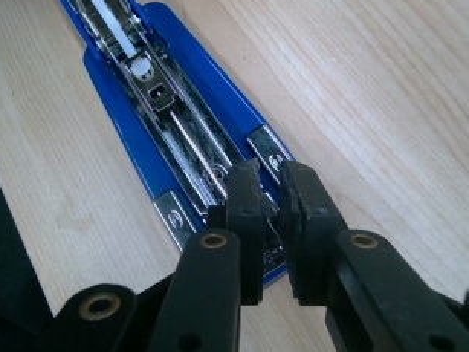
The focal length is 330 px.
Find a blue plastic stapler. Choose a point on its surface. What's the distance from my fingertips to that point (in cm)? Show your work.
Where the fingertips would meet: pixel (268, 192), depth: about 11.2 cm
Blue plastic stapler: pixel (191, 127), depth: about 12.4 cm
Ahead = object depth - fingertip depth = 12.4 - 11.2 = 1.2 cm
Right of the fingertips: about -2.8 cm
Down from the fingertips: about -2.3 cm
Total distance = sqrt(ahead^2 + right^2 + down^2) = sqrt(1.2^2 + (-2.8)^2 + (-2.3)^2) = 3.8 cm
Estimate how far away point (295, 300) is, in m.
0.127
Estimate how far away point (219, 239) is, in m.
0.069
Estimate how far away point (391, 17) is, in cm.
14.5
